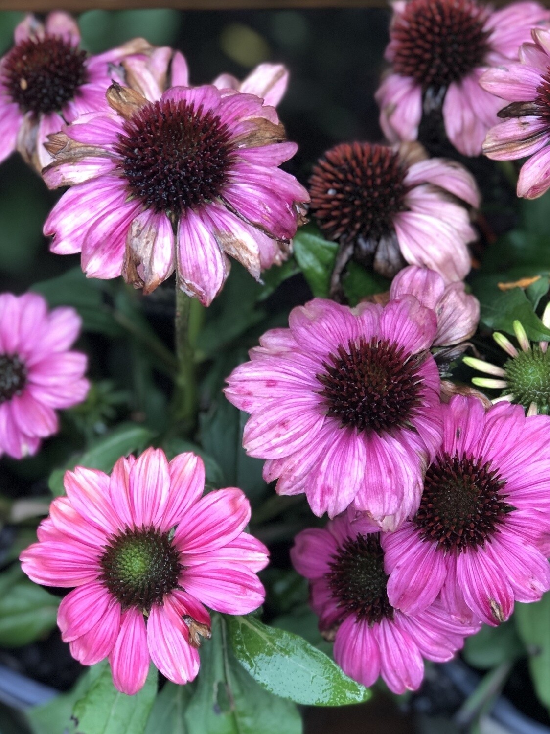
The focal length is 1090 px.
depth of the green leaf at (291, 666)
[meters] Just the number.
0.307
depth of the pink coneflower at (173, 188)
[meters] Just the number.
0.308
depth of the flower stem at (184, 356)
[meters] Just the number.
0.379
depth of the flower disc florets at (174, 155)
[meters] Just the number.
0.309
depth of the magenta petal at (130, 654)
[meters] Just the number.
0.298
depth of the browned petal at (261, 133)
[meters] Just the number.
0.307
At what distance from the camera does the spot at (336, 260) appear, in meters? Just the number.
0.344
